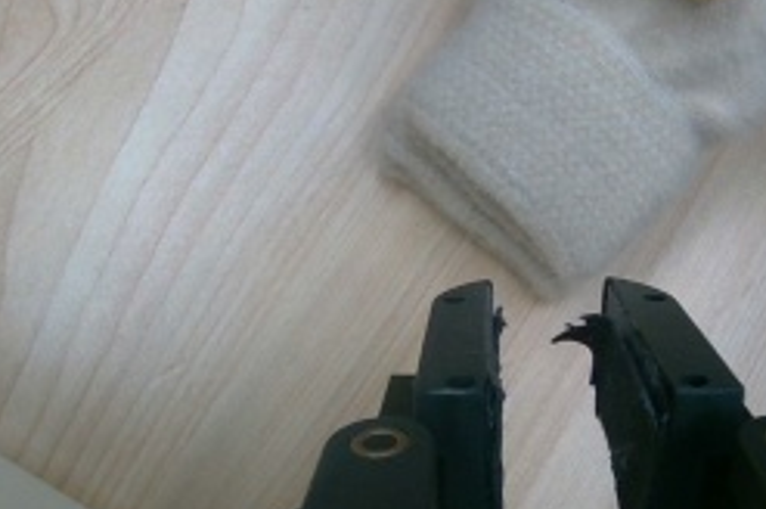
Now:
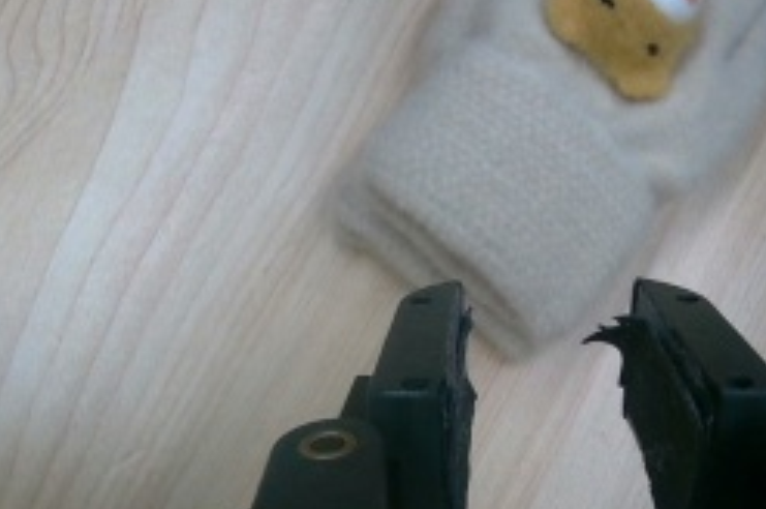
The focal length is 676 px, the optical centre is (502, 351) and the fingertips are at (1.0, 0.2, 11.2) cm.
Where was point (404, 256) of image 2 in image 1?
[445, 190]
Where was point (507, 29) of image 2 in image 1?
out of view
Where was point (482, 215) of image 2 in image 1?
[507, 155]
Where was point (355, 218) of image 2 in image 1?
[401, 151]
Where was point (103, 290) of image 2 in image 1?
[154, 209]
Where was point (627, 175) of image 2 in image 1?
[667, 115]
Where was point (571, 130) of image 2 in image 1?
[606, 68]
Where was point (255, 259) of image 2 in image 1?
[301, 187]
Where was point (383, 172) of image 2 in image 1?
[418, 109]
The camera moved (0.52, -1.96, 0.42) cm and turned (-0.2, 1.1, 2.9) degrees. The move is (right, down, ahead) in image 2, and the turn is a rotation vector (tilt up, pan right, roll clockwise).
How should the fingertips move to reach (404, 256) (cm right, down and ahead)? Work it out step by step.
In image 1: (445, 190)
Lens distortion: small
Without the rotation = (445, 190) rotated by (0.2, -1.1, -2.9) degrees = (424, 191)
Shift in y = 191 - 256 = -65 px
Pixels from centre = 191 - 351 = -160 px
Depth = (focal length · move down - pixels from centre · move ahead) / shift = (676 · (-1.96) - (-160) · 0.42) / (-65) = (-1324.96 - (-67.2)) / (-65) = -1257.76 / (-65) = 19.4 cm
Right of the camera = (x - centre x) · depth / focal length = (404 - 502) · 19.4 / 676 = -2.8 cm
Down from the camera = (y - centre y) · depth / focal length = (256 - 351) · 19.4 / 676 = -2.7 cm
Offset = (right, down, depth) - fingertips = (-2.8, -2.7, 19.4) - (1.0, 0.2, 11.2) = (-3.8, -2.9, 8.2) cm
Would closing now pinch that exact spot? no
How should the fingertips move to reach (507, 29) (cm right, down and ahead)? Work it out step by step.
In image 1: out of view, so can't triangulate
Depth by eye ≈ 17.5 cm
Right of the camera = (x - centre x) · depth / focal length = (507 - 502) · 17.5 / 676 = 0.1 cm
Down from the camera = (y - centre y) · depth / focal length = (29 - 351) · 17.5 / 676 = -8.3 cm
Offset = (right, down, depth) - fingertips = (0.1, -8.3, 17.5) - (1.0, 0.2, 11.2) = (-0.9, -8.5, 6.3) cm
Would closing now pinch that exact spot? no
